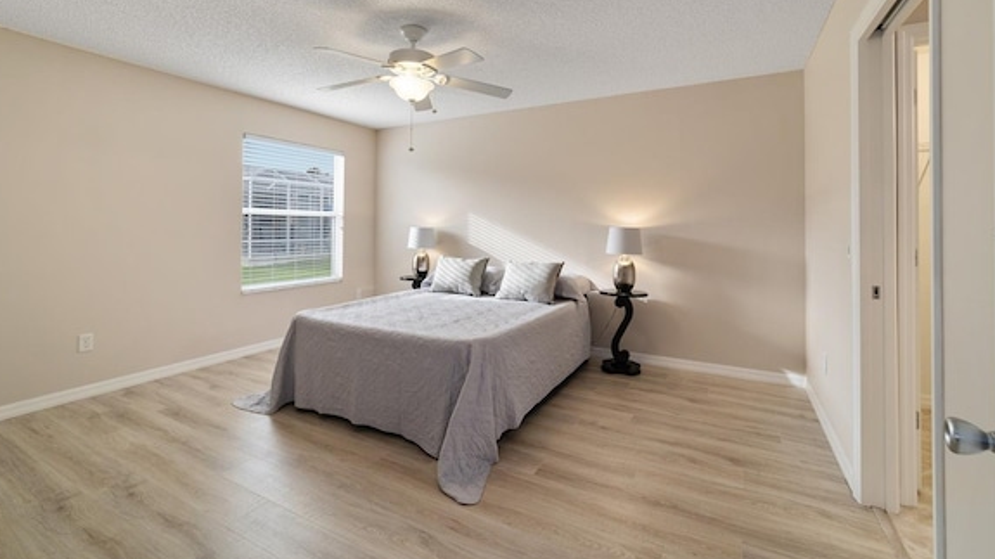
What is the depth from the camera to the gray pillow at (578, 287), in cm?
385.7
